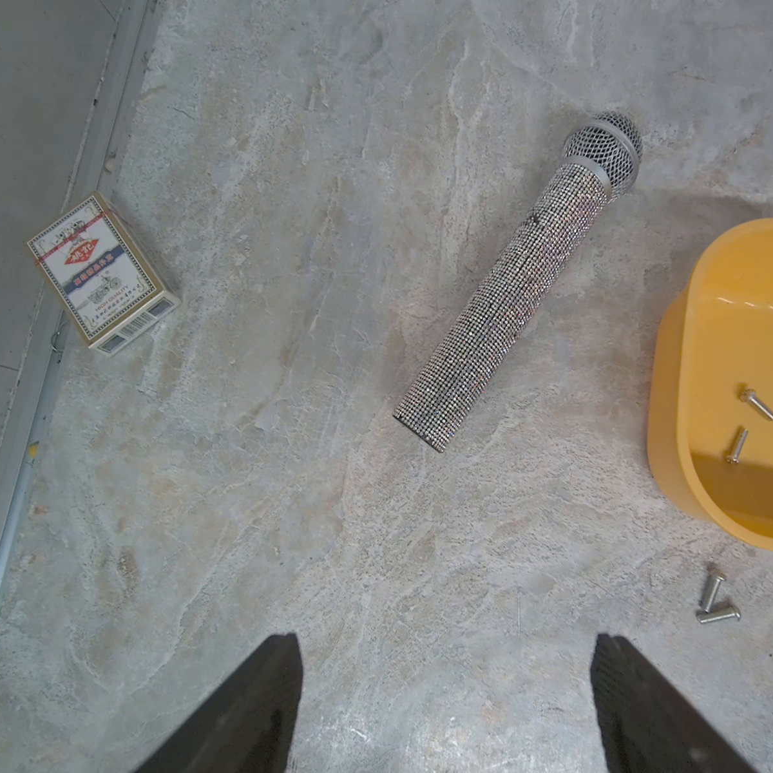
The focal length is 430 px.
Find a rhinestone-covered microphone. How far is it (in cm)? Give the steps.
Position in the image: (511, 288)
Edges: (409, 429), (629, 119)
Apparent size = sqrt((629 - 409)^2 + (429 - 119)^2) = 380 px
Actual size: about 21.7 cm
Depth = focal length * actual size / apparent size = 430 * 21.7 / 380 = 24.6 cm
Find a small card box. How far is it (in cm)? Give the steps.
Position in the image: (103, 272)
Edges: (58, 219), (140, 335)
Apparent size = sqrt((140 - 58)^2 + (335 - 219)^2) = 142 px
Actual size: about 9.1 cm
Depth = focal length * actual size / apparent size = 430 * 9.1 / 142 = 27.6 cm
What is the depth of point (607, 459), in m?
0.276
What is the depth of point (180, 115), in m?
0.320
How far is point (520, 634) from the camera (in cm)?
26.0
